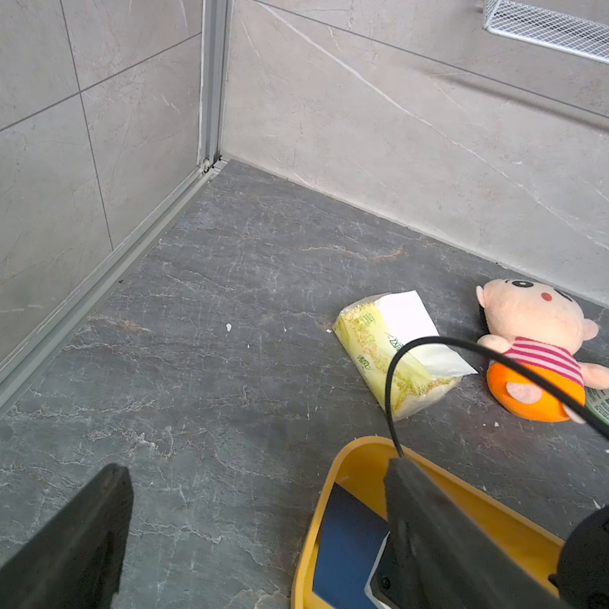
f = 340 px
Question: Sideways adjustment for the box @ (350, 453)? In millimetres, please. Roughly is fine. Don't use digits.
Answer: seventy-nine millimetres to the right

Question: please estimate depth for the box @ (350, 453)
In millimetres, please. Roughly is fine. Don't use digits.
Answer: two hundred eighty-nine millimetres

